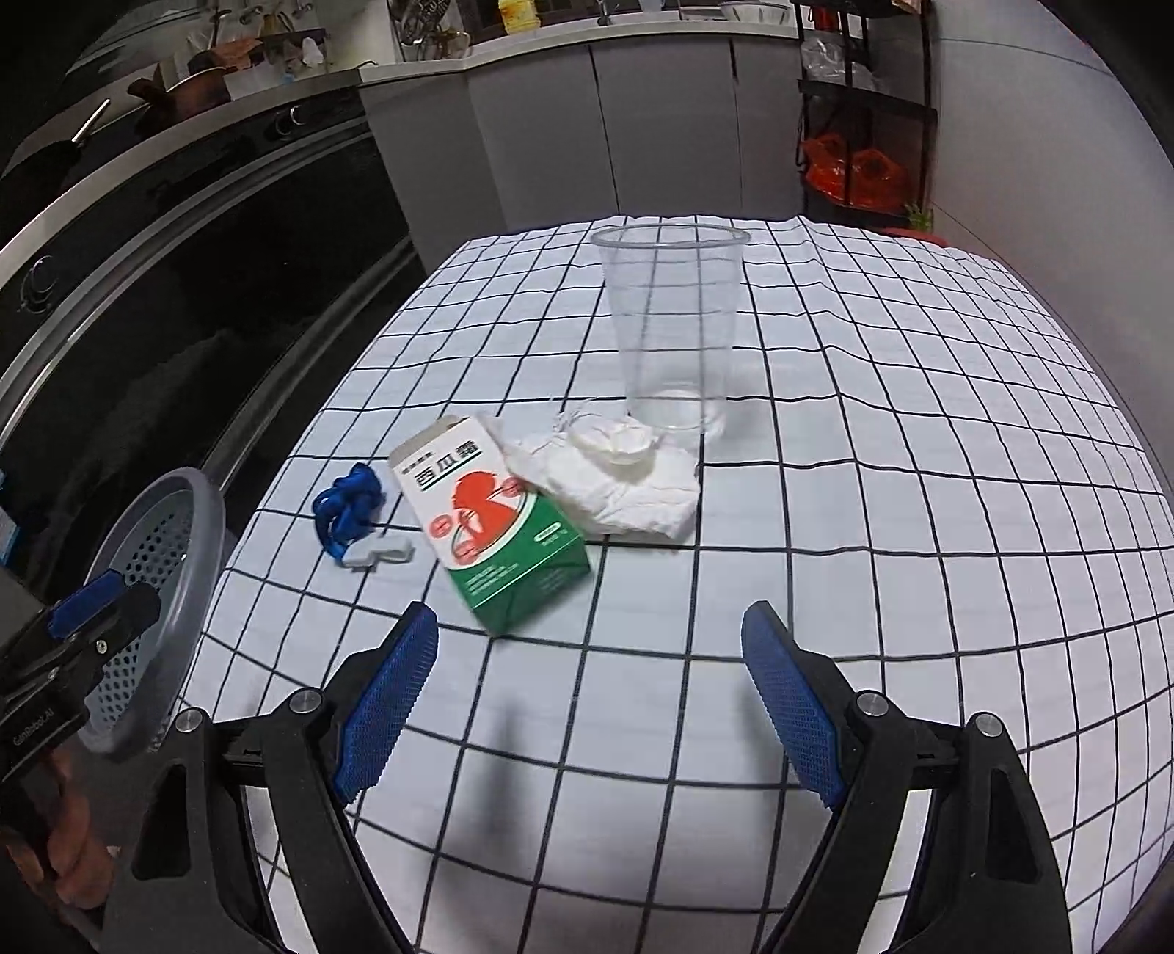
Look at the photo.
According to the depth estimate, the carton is 0.18 m from the camera.
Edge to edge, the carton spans 0.05 m.
